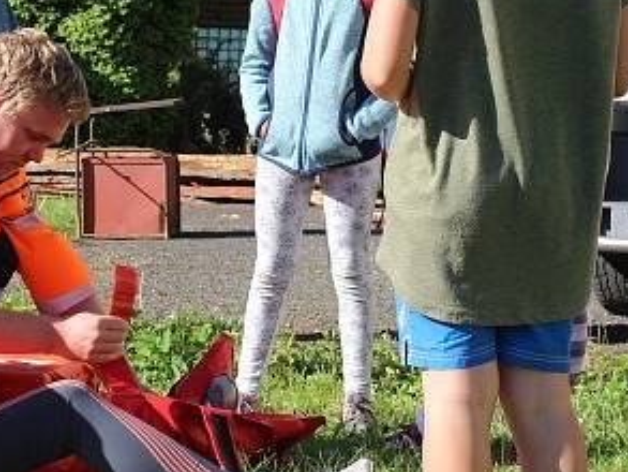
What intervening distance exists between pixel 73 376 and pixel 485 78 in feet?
6.18

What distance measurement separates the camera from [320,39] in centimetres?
528

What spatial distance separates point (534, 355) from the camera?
310 cm

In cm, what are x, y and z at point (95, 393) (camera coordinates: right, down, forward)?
(-49, 35, 393)

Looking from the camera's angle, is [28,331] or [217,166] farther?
[217,166]

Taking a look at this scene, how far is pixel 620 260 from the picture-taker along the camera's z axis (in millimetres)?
8427

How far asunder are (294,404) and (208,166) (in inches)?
422

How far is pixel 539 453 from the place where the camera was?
3.12 meters

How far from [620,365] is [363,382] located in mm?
1457

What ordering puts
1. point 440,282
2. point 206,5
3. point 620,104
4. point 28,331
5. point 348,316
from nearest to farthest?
1. point 440,282
2. point 28,331
3. point 348,316
4. point 620,104
5. point 206,5

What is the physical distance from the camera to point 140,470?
3771 millimetres

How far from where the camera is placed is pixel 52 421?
12.4 feet

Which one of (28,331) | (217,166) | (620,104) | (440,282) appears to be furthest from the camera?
(217,166)

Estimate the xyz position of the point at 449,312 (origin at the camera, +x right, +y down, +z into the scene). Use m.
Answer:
(0.23, 0.13, 3.02)

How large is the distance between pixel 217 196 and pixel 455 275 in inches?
488

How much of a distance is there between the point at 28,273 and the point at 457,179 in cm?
164

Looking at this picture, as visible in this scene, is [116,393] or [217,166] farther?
[217,166]

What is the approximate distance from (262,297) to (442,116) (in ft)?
7.44

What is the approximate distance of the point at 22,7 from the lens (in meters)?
19.8

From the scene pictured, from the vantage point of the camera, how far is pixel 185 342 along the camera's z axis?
237 inches

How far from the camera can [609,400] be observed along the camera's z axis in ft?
18.4

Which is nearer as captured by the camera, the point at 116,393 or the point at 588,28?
the point at 588,28

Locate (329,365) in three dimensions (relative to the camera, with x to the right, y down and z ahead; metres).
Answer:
(0.05, 0.46, 6.33)
